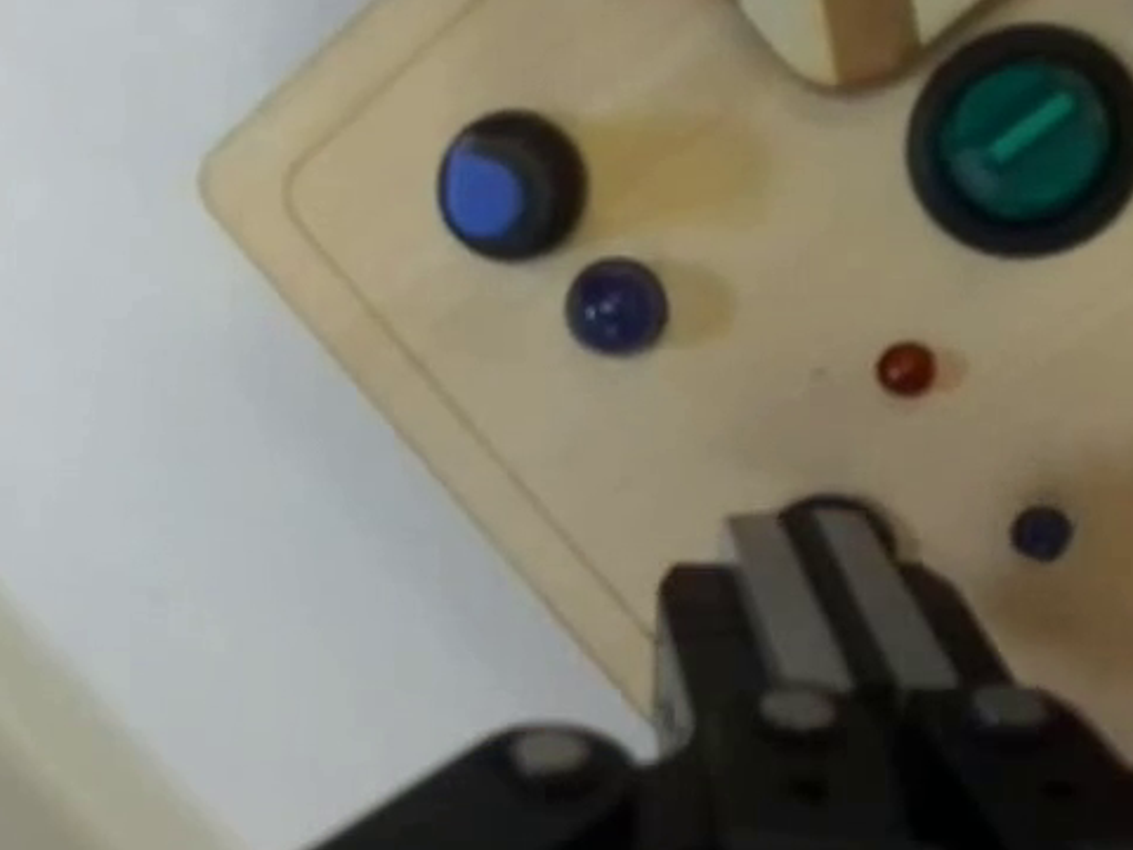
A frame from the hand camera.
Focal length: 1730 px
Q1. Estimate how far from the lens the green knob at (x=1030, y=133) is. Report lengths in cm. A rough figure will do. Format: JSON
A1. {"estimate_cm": 16}

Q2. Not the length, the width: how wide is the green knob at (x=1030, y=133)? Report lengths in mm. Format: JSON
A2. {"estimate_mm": 16}

